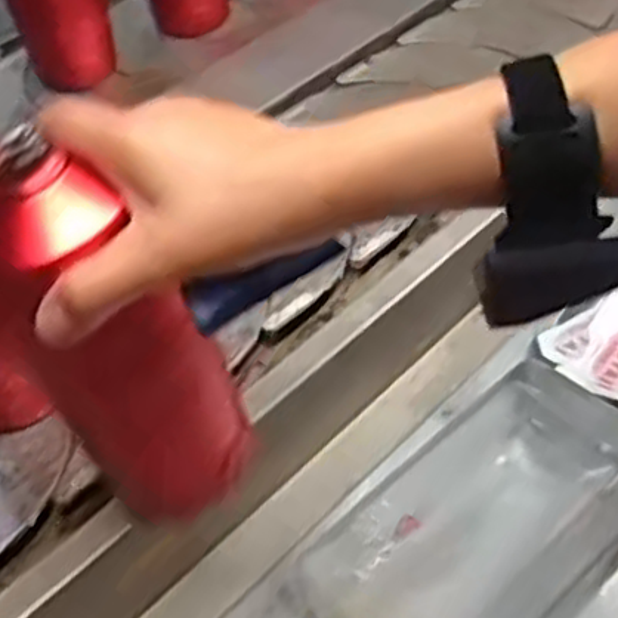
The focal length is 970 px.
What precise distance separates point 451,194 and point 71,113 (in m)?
0.158

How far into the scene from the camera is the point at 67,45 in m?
0.818

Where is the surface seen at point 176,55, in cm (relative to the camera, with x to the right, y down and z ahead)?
(-12.2, -23.5, 87.9)

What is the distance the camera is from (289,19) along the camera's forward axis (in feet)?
2.969

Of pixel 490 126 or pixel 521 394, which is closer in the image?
pixel 490 126

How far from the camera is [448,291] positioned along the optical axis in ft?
1.908

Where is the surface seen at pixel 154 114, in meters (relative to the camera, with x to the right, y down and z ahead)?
(-0.062, -0.078, 0.383)

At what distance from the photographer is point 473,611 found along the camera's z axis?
463mm

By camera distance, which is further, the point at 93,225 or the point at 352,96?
the point at 352,96

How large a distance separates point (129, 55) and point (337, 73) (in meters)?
0.199

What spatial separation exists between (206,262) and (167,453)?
0.139 m

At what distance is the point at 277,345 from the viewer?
608 millimetres

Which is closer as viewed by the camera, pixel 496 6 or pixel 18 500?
pixel 18 500

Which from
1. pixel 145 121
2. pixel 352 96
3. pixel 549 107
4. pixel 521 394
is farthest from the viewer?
pixel 352 96

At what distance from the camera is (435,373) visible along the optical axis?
64.4cm

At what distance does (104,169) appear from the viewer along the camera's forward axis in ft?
1.257

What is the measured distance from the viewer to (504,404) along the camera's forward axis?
0.526 m

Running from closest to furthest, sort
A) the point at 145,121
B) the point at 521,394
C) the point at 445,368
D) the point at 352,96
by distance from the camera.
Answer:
the point at 145,121
the point at 521,394
the point at 445,368
the point at 352,96

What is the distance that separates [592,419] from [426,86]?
0.367m

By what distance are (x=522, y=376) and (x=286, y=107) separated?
1.180 ft

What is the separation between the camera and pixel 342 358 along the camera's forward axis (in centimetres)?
58.3

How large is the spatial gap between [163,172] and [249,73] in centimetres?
53.4

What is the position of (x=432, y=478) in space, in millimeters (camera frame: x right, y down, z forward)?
(62, 83, 499)
